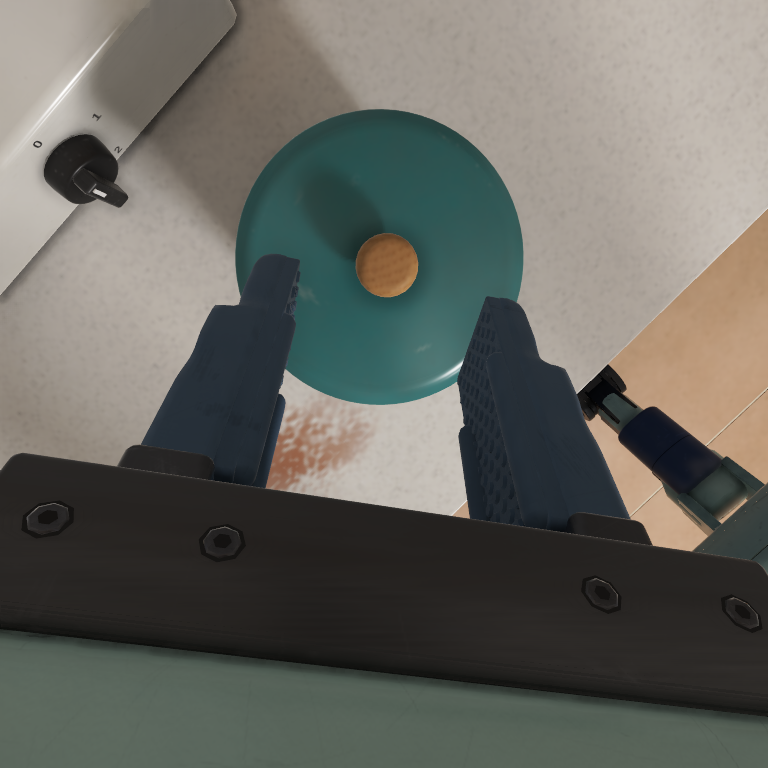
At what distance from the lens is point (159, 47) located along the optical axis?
0.894 ft

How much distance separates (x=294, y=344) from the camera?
21.2cm

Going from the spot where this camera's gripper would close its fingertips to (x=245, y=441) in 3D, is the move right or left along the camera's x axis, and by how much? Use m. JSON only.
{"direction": "left", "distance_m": 0.022}

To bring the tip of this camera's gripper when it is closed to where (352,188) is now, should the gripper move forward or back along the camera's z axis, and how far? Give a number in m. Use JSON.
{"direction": "forward", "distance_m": 0.046}

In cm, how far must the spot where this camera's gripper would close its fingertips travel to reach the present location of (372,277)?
4.0

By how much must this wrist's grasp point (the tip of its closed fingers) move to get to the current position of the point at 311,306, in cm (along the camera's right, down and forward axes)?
(-2.7, -1.2, 5.4)

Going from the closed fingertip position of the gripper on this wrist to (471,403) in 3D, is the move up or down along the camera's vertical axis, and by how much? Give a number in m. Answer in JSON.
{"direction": "down", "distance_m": 0.021}

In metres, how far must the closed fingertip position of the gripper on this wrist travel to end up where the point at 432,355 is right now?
0.066

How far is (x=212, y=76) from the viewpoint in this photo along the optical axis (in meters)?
0.319

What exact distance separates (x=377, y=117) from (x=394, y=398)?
0.337 feet

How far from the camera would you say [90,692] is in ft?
0.150

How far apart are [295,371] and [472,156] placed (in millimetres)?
103

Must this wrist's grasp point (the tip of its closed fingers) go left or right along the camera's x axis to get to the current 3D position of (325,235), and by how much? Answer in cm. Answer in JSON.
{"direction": "left", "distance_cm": 2.1}

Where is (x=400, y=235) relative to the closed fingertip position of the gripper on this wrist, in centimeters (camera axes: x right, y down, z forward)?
(0.6, -3.7, 4.9)

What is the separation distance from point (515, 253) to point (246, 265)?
0.100 m

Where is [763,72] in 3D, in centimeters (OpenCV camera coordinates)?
(23.0, -18.9, 34.2)

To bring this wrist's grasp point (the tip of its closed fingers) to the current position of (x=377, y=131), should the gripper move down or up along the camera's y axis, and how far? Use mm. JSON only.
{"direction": "up", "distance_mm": 72}

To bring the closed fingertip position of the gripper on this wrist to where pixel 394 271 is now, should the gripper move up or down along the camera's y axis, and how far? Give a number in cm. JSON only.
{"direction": "up", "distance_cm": 2.1}

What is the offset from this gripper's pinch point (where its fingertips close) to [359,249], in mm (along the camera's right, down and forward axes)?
(-9, -32, 49)

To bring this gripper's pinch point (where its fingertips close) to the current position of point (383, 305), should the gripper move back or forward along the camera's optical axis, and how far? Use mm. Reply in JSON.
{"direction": "forward", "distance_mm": 54}
